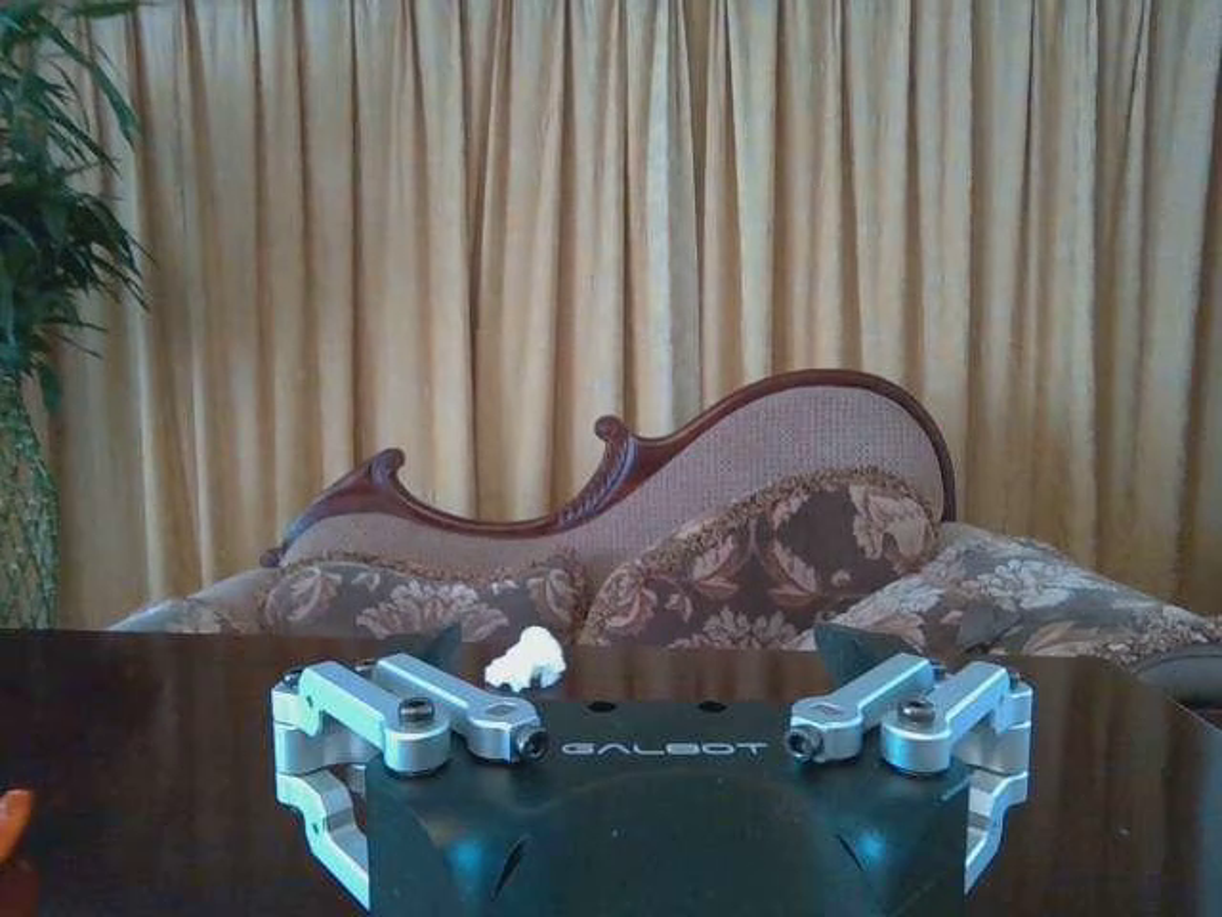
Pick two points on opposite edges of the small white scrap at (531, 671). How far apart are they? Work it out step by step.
Physical size ~ 4.0 cm
Endpoints: (510, 650), (547, 687)
Size in pixels = sqrt((547 - 510)**2 + (687 - 650)**2) = 52 px
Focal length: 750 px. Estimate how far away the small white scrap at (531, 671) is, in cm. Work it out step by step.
Depth = focal length * physical size / size in pixels = 750 * 4.0 / 52 = 57.7 cm
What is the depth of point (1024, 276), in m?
2.250
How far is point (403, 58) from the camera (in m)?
2.338
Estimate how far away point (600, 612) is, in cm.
158.5
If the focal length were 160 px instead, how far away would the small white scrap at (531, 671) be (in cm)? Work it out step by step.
Depth = focal length * physical size / size in pixels = 160 * 4.0 / 52 = 12.3 cm
